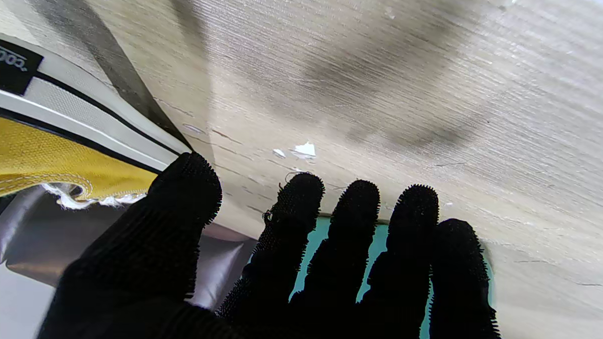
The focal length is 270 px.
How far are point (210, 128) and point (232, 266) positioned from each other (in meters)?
0.401

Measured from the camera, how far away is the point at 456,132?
4.72 inches

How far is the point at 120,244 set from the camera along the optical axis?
0.060m

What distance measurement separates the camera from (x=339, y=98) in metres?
0.127

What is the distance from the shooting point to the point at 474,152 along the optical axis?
5.01 inches

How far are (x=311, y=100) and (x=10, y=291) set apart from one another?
25.75 inches

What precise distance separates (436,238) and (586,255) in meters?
0.145

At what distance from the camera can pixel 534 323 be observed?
374 millimetres

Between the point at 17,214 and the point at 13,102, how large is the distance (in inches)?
23.04

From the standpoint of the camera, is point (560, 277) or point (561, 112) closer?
point (561, 112)

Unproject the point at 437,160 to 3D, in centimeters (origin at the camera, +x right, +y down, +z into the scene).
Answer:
(7.0, -0.5, 14.1)

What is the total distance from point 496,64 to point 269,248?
10.1cm

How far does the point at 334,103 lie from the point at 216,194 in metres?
0.074

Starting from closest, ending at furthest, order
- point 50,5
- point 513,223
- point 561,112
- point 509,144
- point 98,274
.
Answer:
point 98,274
point 561,112
point 509,144
point 50,5
point 513,223

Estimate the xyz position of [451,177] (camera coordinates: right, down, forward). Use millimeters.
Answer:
(82, 5, 150)

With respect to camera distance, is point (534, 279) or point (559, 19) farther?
point (534, 279)

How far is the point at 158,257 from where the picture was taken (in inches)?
2.46

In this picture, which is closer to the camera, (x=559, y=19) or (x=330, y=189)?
(x=559, y=19)

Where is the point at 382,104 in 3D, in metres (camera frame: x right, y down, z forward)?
(0.035, -0.028, 0.121)

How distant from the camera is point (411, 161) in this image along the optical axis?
0.491 feet

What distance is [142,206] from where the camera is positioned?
69 mm

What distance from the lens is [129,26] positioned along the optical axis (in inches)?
5.27

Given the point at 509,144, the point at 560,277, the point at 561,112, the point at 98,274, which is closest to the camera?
the point at 98,274
